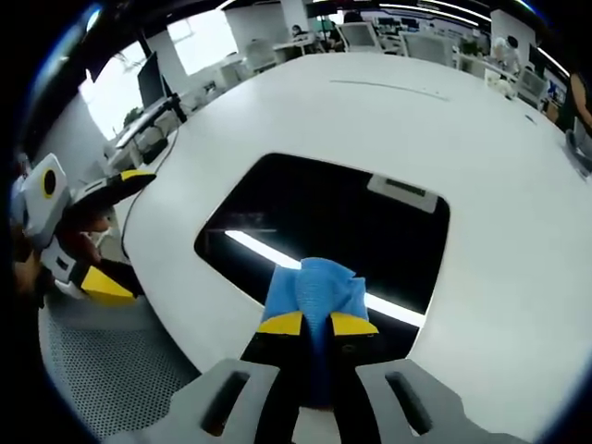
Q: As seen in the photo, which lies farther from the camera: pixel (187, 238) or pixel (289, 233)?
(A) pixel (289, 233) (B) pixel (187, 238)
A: B
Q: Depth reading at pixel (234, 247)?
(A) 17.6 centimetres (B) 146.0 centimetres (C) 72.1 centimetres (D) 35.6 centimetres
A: A
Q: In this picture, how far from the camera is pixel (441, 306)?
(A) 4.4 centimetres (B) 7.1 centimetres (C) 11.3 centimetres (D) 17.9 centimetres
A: C
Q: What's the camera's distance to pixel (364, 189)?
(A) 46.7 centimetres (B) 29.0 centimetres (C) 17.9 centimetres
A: C
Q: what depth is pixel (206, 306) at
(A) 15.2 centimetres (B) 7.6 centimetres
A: A
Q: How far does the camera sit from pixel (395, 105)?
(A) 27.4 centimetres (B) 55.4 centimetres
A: A
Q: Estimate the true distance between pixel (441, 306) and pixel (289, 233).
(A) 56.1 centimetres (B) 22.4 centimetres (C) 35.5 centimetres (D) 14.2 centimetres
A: D
